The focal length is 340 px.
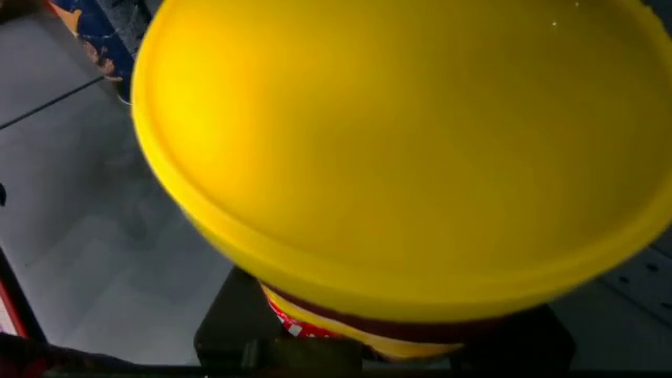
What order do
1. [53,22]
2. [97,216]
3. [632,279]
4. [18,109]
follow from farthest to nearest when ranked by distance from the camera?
1. [53,22]
2. [18,109]
3. [97,216]
4. [632,279]

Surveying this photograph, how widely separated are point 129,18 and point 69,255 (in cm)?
18.3

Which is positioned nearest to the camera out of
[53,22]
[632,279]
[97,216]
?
[632,279]

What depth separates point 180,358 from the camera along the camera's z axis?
0.209 meters

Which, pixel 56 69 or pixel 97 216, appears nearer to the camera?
pixel 97 216

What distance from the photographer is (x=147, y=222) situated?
0.259 meters

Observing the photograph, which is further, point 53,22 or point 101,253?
point 53,22

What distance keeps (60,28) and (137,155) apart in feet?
0.855

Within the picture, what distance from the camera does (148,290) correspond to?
0.753 ft

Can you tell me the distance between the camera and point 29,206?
269 mm

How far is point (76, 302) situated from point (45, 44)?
1.109 feet

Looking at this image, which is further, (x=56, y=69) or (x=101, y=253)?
(x=56, y=69)

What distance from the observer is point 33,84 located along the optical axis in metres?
0.356

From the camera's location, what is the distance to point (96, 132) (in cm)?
31.3

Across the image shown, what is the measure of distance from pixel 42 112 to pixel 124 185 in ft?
0.461

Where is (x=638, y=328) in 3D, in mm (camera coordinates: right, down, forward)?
(183, 84, 211)

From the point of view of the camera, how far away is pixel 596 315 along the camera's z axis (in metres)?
0.215

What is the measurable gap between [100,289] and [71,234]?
0.183 ft

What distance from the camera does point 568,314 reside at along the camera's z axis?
21.7 cm

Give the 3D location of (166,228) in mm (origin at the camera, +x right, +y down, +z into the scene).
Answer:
(-126, 28, 255)

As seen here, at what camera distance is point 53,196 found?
27.4cm

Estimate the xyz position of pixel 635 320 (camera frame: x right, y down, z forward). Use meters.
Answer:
(0.183, 0.080, 0.213)

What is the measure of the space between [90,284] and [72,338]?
0.034 meters
